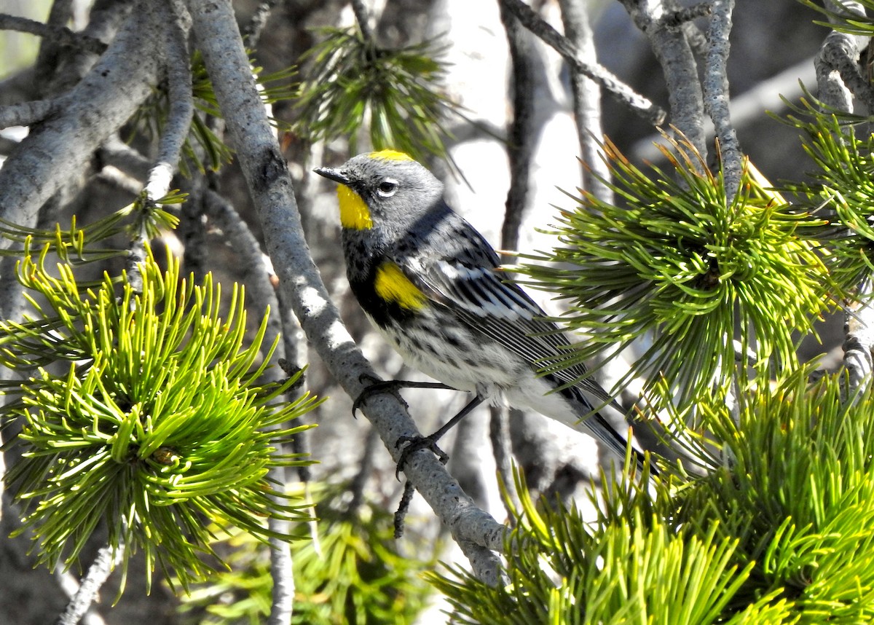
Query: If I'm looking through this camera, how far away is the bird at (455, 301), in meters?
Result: The range from the camera to the bird at (455, 301) is 0.353 meters.
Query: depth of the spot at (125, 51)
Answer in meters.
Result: The spot at (125, 51) has a depth from the camera of 0.312 meters.
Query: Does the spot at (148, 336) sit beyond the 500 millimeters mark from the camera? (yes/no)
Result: No
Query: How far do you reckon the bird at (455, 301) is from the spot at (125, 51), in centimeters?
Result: Measured point to point, the bird at (455, 301) and the spot at (125, 51) are 11.2 centimeters apart.
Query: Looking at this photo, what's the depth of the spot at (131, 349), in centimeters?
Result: The spot at (131, 349) appears at a camera distance of 23.4 centimeters.
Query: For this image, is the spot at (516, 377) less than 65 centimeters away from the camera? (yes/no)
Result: Yes
